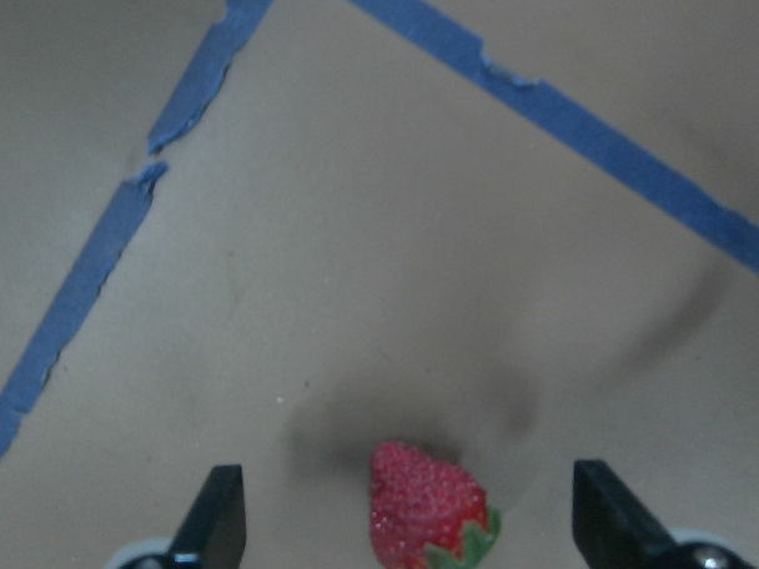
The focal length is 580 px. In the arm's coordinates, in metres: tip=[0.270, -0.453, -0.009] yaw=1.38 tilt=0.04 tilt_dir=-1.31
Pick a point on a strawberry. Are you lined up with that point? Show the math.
Strawberry: pixel (432, 519)
Spot straight below the gripper: (405, 479)
Error right in the picture ≈ 0.006 m
Error up in the picture ≈ 0.000 m
Picture right, in the arm's axes = (cos(yaw), sin(yaw)) = (cos(1.38), sin(1.38)) = (0.190, 0.982)
Picture up, in the arm's axes = (-sin(yaw), cos(yaw)) = (-0.982, 0.190)
Move = error right × picture right + error up × picture up = 0.006 × (0.190, 0.982) + 0.000 × (-0.982, 0.190) = (0.001, 0.006) m
Goal = tip + move = (0.270, -0.453) + (0.001, 0.006) = (0.271, -0.447) m
Length of the move = √(0.001² + 0.006²) = 0.006 m
Lined up (within 0.02 m)? 0.006 < 0.02, so yes
